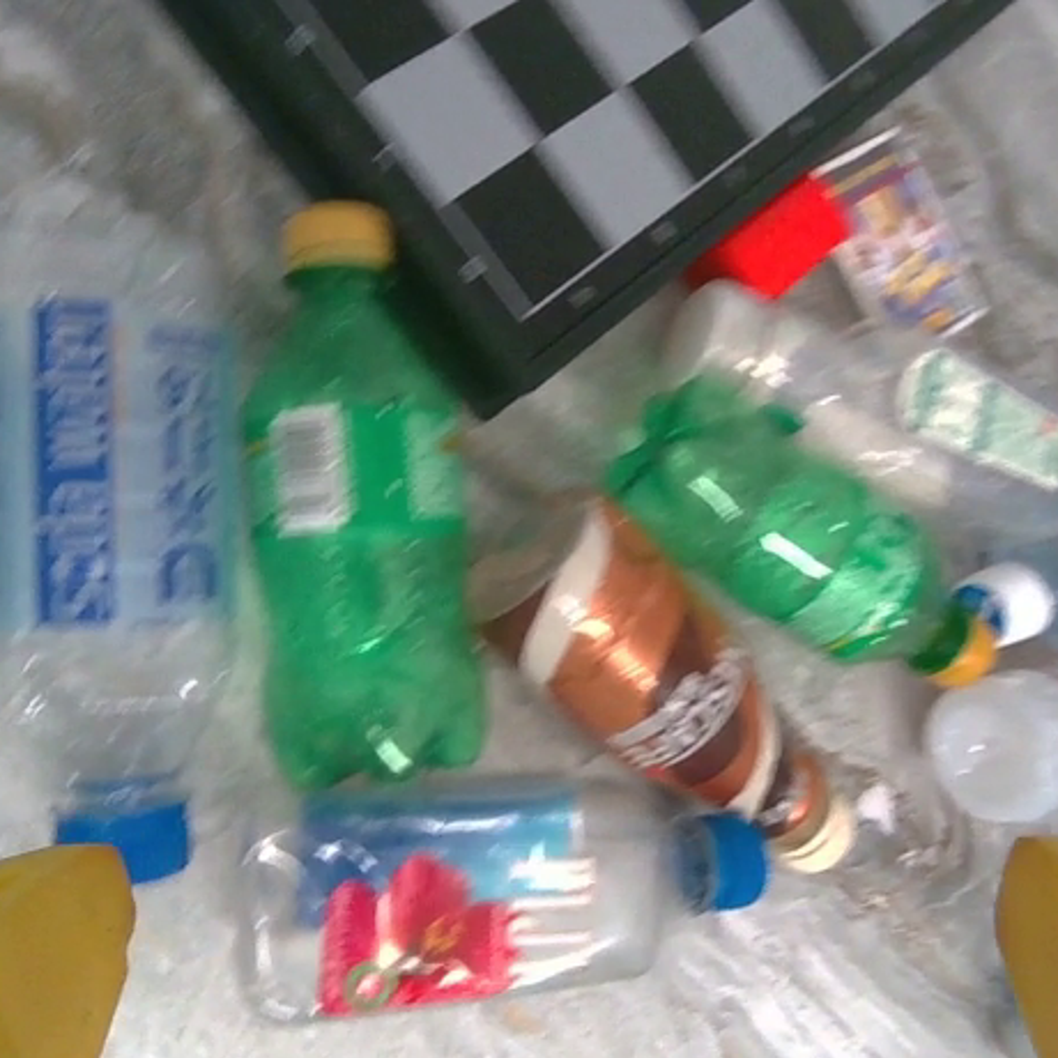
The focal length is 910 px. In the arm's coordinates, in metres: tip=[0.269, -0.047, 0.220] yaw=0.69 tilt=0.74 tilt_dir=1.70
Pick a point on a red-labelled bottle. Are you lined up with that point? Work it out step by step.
Red-labelled bottle: at (491, 909)
Going straight down, the gripper lands at: (293, 774)
Offset right in the image ≈ 0.050 m
Offset up in the image ≈ -0.036 m
Image right, in the arm's axes = (cos(yaw), sin(yaw)) = (cos(0.69), sin(0.69)) = (0.771, 0.637)
Image up, in the arm's axes = (-sin(yaw), cos(yaw)) = (-0.637, 0.771)
Move = offset right × image right + offset up × image up = 0.050 × (0.771, 0.637) + (-0.036) × (-0.637, 0.771) = (0.061, 0.004) m
Target = tip + move = (0.269, -0.047) + (0.061, 0.004) = (0.330, -0.043) m
Distance to move = √(0.061² + 0.004²) = 0.061 m
Lined up (within 0.02 m)? 0.061 ≥ 0.02, so no
